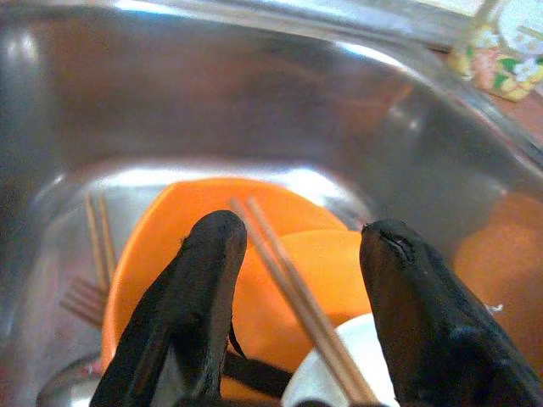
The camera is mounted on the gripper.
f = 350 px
How much farther the spot at x=110, y=186 is than the fork seen at x=86, y=297 from the camera: 0.046 m.
How much farther the spot at x=253, y=135 is than the spot at x=25, y=30 from the camera: 0.119 m.
How much farther the spot at x=257, y=342 is than the spot at x=457, y=381 from the camera: 0.146 m.
